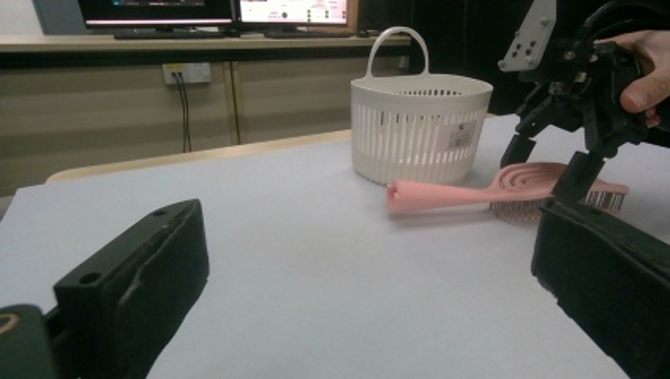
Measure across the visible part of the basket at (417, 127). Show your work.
True size: about 14.2 cm
Edges: (351, 95), (481, 128)
Size in pixels = sqrt((481 - 351)^2 + (128 - 95)^2) = 134 px
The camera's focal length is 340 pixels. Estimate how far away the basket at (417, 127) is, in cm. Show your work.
Depth = focal length * true size / size in pixels = 340 * 14.2 / 134 = 36.0 cm
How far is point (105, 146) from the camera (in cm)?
129.6
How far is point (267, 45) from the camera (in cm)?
138.8
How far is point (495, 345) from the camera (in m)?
0.195
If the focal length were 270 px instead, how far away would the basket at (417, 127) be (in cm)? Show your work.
Depth = focal length * true size / size in pixels = 270 * 14.2 / 134 = 28.6 cm
